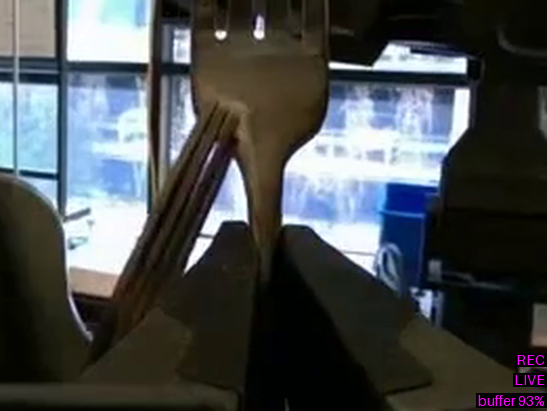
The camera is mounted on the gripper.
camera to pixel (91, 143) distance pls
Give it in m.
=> approximately 3.23 meters
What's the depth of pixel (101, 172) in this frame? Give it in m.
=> approximately 3.26 meters
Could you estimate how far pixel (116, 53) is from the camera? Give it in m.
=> approximately 3.12 meters
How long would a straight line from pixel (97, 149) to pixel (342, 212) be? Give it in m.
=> approximately 1.21 meters
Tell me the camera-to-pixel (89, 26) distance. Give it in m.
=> approximately 3.10 meters
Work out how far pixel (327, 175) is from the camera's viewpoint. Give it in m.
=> approximately 3.10 meters
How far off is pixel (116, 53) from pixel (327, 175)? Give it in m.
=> approximately 1.14 meters
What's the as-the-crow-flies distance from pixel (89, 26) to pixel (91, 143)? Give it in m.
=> approximately 0.57 meters
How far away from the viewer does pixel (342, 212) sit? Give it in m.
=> approximately 3.12 meters
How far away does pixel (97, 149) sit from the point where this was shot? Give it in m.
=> approximately 3.24 meters
